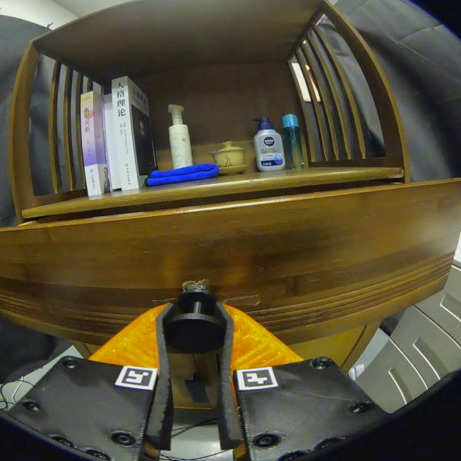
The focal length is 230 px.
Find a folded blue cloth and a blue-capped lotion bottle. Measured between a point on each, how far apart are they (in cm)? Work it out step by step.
Folded blue cloth: at (183, 174), depth ≈ 42.6 cm
Blue-capped lotion bottle: at (268, 146), depth ≈ 46.4 cm
Gap in the image plane ≈ 19.7 cm
Depth gap = 46.4 − 42.6 = 3.8 cm
Total distance = √(gap in the image plane² + depth gap²) = √(19.7² + 3.8²) = 20.1 cm
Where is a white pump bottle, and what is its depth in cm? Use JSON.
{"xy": [179, 139], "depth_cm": 46.6}
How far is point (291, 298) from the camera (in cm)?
16.7
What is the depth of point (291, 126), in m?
0.445
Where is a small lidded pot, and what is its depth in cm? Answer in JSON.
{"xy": [228, 157], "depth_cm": 47.8}
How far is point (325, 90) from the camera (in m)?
0.358
